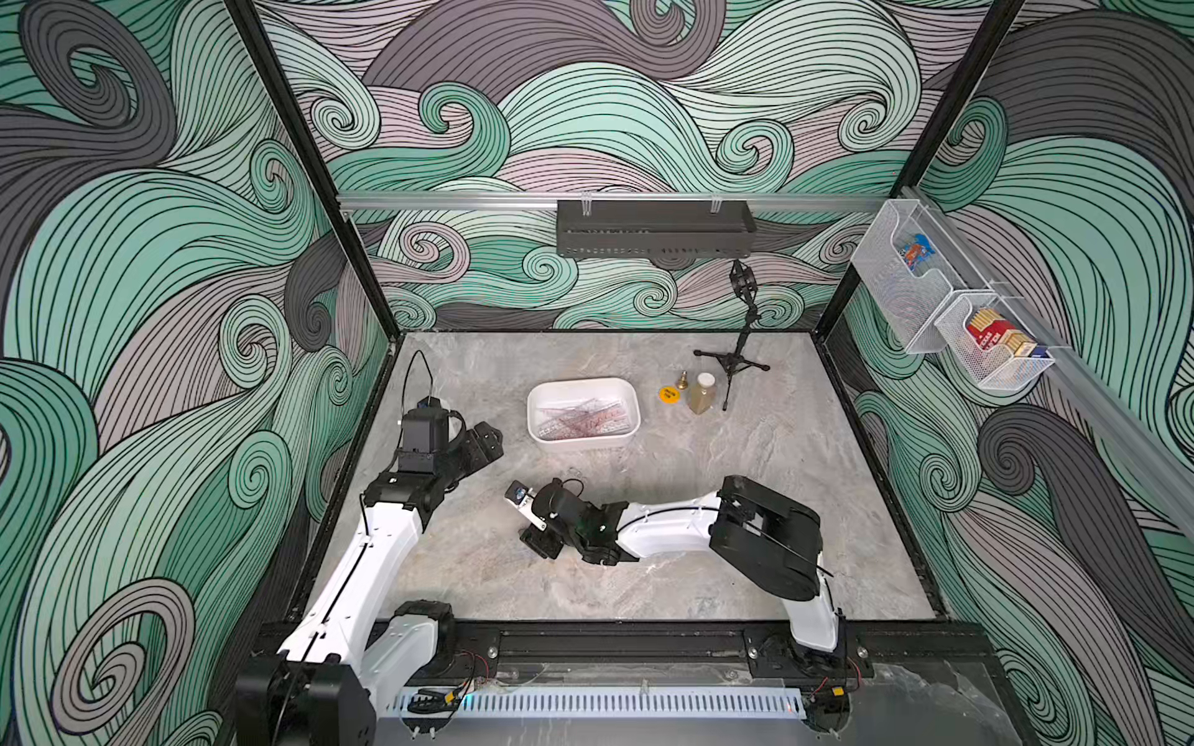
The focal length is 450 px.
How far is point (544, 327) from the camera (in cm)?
126.6
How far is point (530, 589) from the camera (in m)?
0.82
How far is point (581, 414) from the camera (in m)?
1.04
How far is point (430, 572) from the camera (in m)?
0.84
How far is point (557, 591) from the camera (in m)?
0.81
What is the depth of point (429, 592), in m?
0.82
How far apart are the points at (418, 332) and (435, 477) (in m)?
0.74
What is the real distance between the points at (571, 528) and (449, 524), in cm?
33.7
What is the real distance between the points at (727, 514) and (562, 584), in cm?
41.9
